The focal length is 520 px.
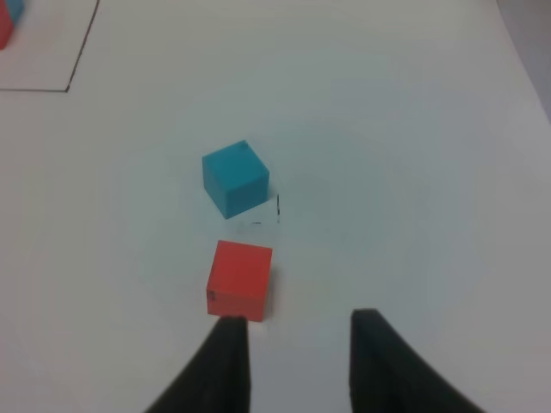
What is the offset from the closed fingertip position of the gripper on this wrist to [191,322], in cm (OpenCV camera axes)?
(-6.5, 5.4, 26.4)

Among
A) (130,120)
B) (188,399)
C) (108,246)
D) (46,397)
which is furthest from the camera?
(130,120)

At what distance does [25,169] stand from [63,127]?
0.056 metres

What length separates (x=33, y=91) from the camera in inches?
20.47

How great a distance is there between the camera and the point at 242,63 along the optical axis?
0.573 metres

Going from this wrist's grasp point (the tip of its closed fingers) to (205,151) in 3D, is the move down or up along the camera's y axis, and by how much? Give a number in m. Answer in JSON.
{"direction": "up", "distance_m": 0.082}

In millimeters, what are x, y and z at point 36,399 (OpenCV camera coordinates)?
(-156, 125, 344)

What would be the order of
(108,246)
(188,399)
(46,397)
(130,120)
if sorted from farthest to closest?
(130,120), (108,246), (46,397), (188,399)

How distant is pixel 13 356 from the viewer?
14.17 inches

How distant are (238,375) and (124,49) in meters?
0.538

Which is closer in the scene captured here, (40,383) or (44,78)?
(40,383)

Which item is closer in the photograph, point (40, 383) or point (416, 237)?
point (40, 383)

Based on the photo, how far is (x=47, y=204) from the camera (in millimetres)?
439

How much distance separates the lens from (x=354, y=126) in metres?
0.528

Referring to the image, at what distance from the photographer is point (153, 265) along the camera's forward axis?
0.411 meters

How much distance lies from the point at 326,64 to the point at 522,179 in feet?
0.773

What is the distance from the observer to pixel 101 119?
0.504 meters

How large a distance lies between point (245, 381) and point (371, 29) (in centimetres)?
59.2

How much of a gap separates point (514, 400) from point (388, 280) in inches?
4.72

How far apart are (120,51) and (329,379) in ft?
1.333

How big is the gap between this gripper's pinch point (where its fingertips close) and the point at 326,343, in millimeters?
274

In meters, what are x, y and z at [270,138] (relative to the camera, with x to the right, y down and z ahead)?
(-0.007, -0.067, 0.507)

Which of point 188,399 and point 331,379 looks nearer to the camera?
point 188,399

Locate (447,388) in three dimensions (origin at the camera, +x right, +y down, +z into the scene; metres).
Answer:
(0.027, 0.029, 0.085)

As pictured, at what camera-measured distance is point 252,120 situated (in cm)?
52.1

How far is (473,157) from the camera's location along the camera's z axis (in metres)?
0.514

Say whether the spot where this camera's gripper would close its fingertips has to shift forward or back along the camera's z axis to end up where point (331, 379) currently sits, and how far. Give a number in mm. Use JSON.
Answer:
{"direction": "forward", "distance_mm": 247}
